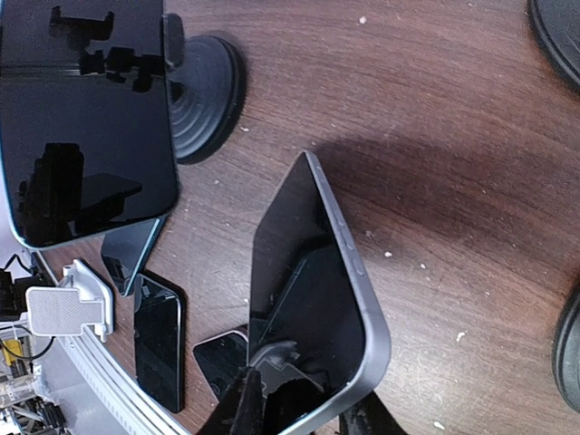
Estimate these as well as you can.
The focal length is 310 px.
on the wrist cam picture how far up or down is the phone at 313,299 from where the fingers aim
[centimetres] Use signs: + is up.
+2.2
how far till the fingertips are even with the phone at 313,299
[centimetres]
1.6
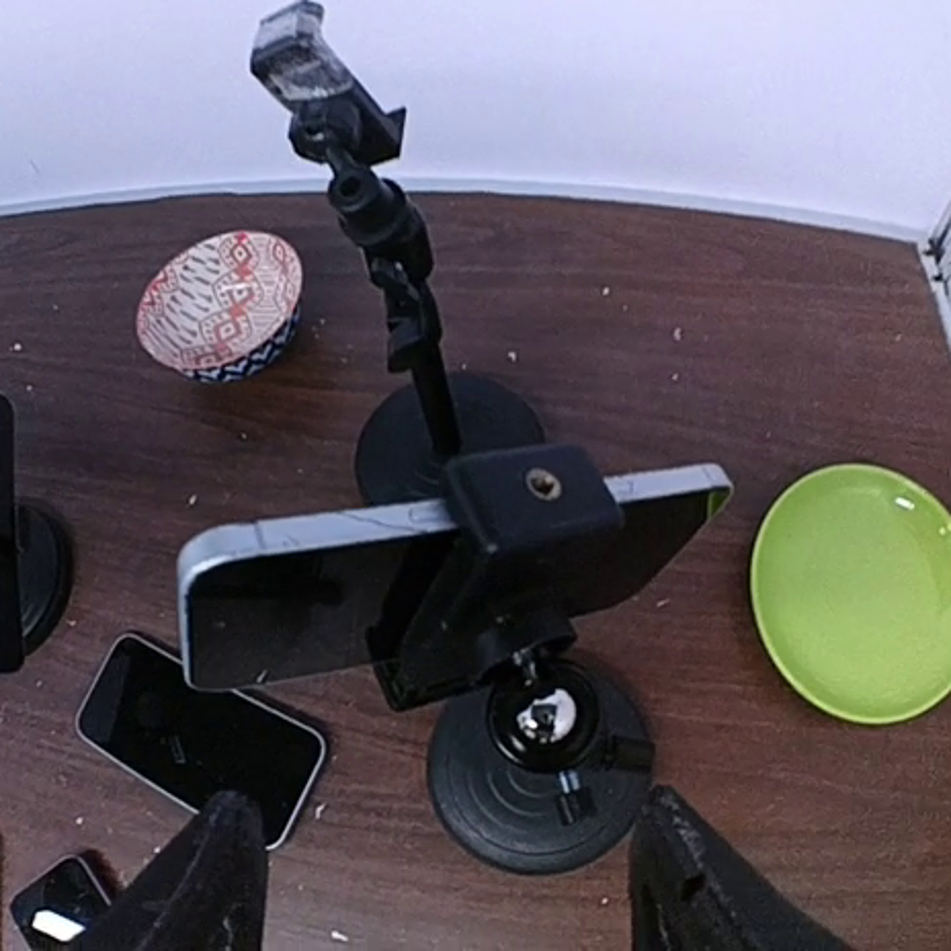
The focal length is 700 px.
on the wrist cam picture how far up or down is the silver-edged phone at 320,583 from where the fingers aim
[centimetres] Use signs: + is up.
+0.7
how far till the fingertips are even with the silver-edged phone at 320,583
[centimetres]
5.4
